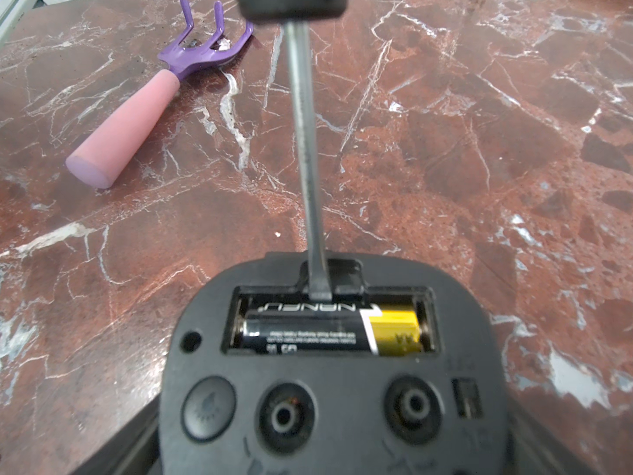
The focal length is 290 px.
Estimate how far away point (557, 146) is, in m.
0.180
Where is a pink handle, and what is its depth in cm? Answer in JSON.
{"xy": [97, 162], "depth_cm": 17.9}
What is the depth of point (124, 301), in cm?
14.8
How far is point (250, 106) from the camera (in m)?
0.229
